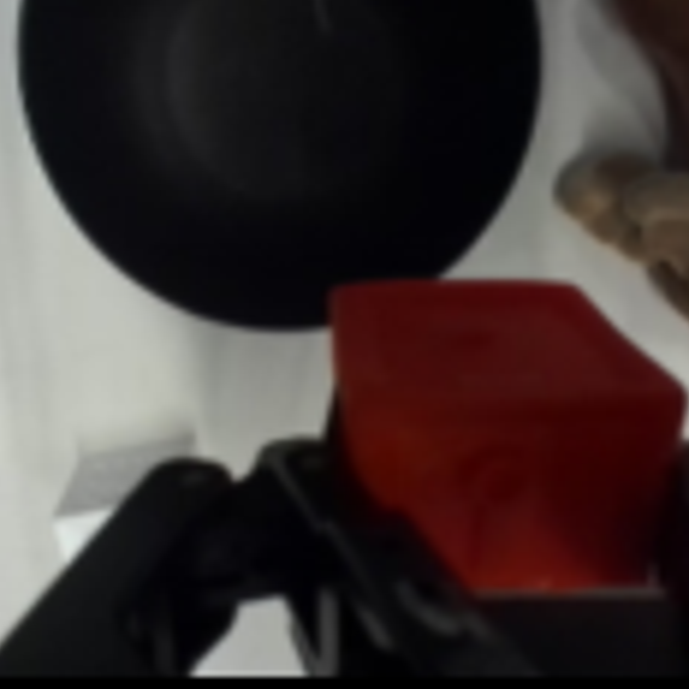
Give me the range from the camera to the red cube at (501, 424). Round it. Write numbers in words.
eleven centimetres
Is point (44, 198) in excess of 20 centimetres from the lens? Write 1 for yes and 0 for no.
1
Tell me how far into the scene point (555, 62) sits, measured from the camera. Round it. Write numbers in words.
thirty centimetres
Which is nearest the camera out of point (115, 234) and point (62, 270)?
point (115, 234)
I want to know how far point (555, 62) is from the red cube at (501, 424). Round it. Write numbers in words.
twenty-five centimetres
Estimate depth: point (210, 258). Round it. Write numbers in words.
twenty-nine centimetres
